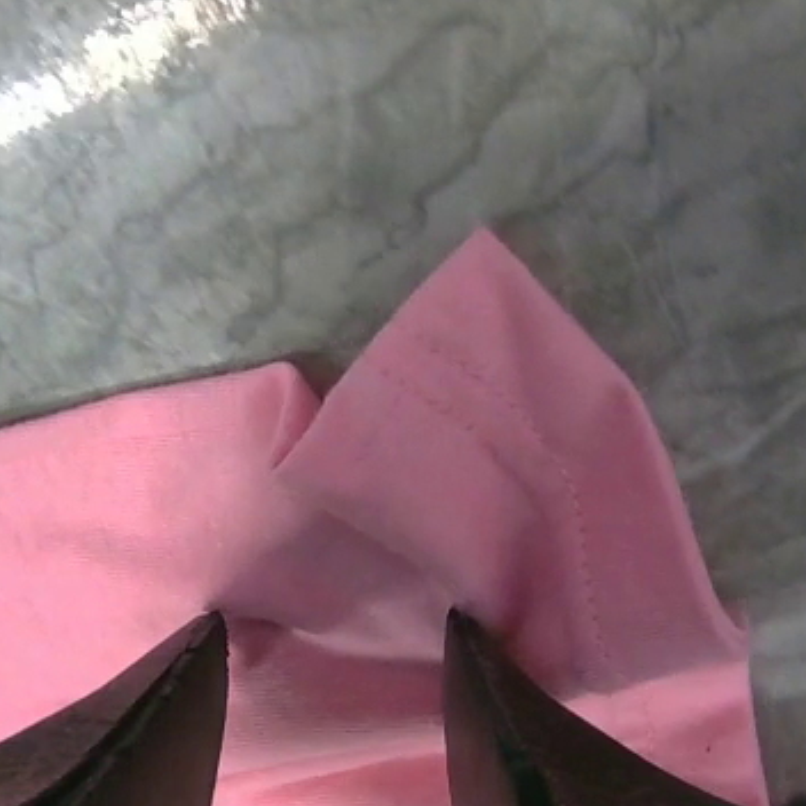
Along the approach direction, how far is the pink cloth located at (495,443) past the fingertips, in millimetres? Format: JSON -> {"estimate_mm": 11}
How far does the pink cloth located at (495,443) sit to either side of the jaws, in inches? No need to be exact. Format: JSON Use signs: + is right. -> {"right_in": 1}
